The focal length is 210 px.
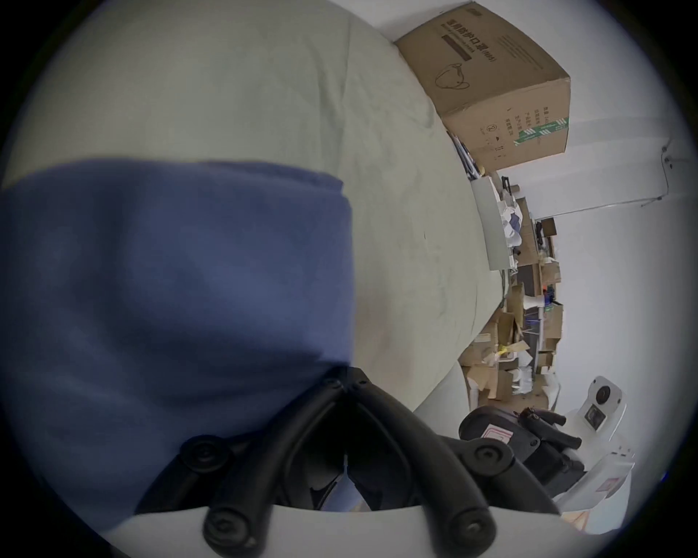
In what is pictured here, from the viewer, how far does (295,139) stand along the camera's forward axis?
11.9cm

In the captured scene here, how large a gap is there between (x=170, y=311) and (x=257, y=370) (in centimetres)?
4.8

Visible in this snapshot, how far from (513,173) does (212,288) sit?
2.778m

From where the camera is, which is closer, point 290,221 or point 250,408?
point 250,408

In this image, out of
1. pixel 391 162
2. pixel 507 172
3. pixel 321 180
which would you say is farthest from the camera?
pixel 507 172

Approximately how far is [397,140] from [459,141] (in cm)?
54.6

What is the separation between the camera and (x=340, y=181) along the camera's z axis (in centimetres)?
14.1

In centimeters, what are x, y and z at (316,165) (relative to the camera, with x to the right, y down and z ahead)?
(-2.3, -8.0, 12.8)

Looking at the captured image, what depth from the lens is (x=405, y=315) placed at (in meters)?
0.178

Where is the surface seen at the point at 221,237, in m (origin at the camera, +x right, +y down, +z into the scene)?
(-0.057, -0.019, 0.080)

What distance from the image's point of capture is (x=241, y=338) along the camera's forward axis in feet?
0.267

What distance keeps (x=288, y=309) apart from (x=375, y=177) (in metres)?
0.141

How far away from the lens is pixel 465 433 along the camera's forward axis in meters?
0.152

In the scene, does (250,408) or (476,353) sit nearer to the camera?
(250,408)

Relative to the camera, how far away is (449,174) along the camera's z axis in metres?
0.344

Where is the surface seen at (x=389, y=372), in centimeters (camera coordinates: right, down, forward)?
(3.3, 7.7, 15.8)

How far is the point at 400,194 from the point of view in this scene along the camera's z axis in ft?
0.647

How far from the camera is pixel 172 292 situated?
0.204 ft

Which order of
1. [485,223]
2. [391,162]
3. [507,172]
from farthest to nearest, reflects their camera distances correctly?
[507,172] > [485,223] > [391,162]

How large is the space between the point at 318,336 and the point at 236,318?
0.152 feet

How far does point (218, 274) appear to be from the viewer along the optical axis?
0.077m

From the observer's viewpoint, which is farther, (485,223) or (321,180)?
(485,223)

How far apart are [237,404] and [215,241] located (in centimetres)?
7.7
